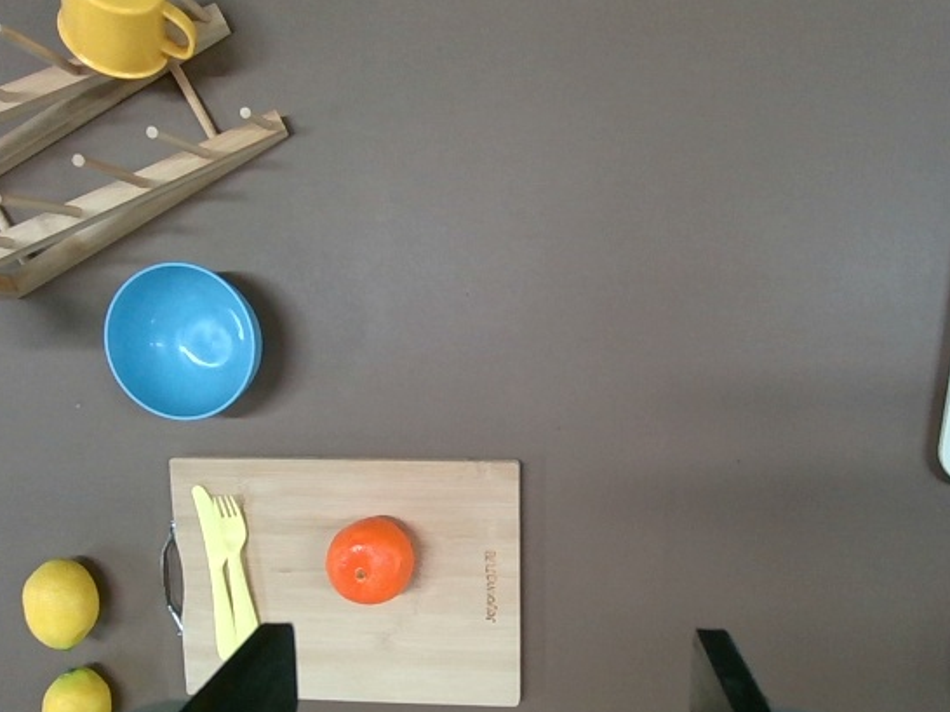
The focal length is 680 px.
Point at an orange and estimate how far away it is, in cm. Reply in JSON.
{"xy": [371, 559], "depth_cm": 57.3}
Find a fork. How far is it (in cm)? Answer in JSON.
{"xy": [232, 526], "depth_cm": 63.2}
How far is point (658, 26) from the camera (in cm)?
57.5
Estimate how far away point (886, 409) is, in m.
0.607
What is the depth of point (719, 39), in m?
0.575
